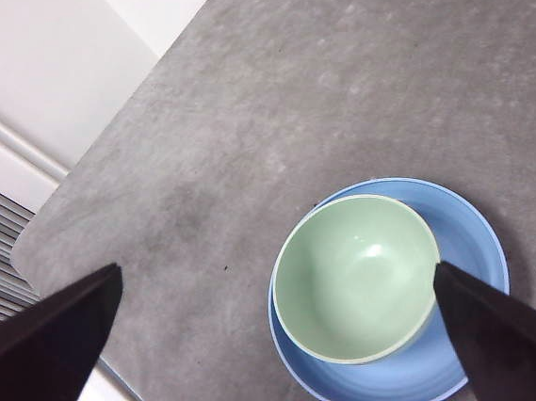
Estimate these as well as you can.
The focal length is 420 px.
[request] What lateral offset do the fingertips have to make up to be aligned with the blue plate near (424, 372)?
1) left: 106mm
2) right: 106mm
[reply] 2)
[request] Along the line the hand is pointing, how far ahead of the fingertips does the blue plate near (424, 372) lie?
1) 286mm
2) 63mm
3) 134mm
[reply] 3)
[request] How far up or down in the gripper frame must the TCP shift to be aligned with the blue plate near (424, 372)?
1) up: 176mm
2) down: 176mm
[reply] 2)
[request] find the forward offset of the green bowl near (352, 274) from the fingertips along the gripper's axis
1) 955mm
2) 456mm
3) 2000mm
4) 218mm
[reply] 4)
[request] lateral offset of the green bowl near (352, 274) from the gripper fingers?
1) left: 67mm
2) right: 67mm
[reply] 2)
